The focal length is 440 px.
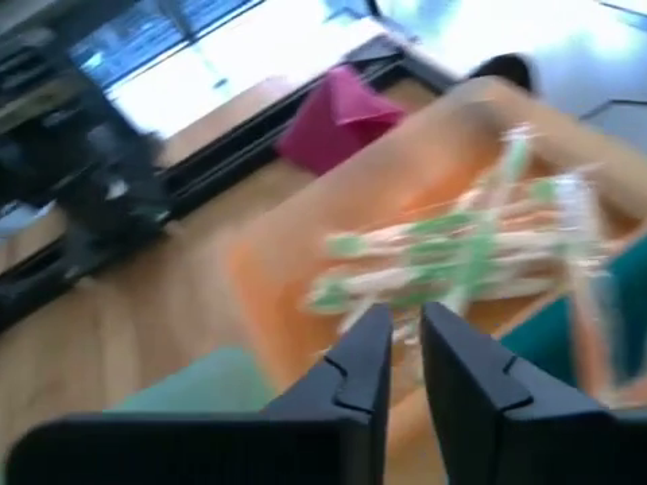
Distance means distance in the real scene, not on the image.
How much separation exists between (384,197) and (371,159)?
35 mm

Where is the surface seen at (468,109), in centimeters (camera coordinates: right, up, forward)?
(11.9, 10.9, 34.6)

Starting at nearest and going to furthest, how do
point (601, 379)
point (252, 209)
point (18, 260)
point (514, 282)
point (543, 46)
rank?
point (601, 379) < point (514, 282) < point (252, 209) < point (18, 260) < point (543, 46)

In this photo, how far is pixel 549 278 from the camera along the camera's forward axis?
26.3cm

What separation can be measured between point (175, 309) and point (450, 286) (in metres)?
0.26

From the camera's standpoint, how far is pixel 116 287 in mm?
467

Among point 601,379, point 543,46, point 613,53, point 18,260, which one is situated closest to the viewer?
point 601,379

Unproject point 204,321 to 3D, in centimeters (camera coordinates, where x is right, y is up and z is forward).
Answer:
(-10.2, -6.8, 39.0)

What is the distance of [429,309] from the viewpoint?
0.10m

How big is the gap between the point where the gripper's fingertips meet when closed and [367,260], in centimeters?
21.2

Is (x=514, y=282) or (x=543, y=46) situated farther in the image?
(x=543, y=46)

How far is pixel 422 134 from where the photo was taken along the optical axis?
344mm

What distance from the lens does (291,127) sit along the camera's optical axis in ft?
1.49

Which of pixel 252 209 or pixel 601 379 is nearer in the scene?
pixel 601 379

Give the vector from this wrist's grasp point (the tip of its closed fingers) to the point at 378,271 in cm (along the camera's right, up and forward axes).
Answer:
(1.7, -0.2, 20.1)

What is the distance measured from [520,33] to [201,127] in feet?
5.86

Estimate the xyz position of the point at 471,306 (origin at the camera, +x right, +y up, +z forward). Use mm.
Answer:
(98, -42, 280)

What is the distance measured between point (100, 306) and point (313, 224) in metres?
0.26

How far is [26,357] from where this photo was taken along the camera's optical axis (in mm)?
460

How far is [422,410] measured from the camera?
229mm

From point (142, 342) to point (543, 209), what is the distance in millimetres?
351

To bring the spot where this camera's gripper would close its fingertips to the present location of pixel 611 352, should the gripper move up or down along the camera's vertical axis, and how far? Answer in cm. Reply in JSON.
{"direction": "down", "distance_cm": 3.3}

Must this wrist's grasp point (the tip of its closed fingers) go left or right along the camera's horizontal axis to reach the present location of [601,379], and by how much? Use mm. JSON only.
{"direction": "right", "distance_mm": 101}

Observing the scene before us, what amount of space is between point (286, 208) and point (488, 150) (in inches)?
6.98

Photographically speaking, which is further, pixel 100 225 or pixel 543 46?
pixel 543 46

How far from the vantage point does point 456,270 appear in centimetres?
27.3

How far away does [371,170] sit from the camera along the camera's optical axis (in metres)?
0.34
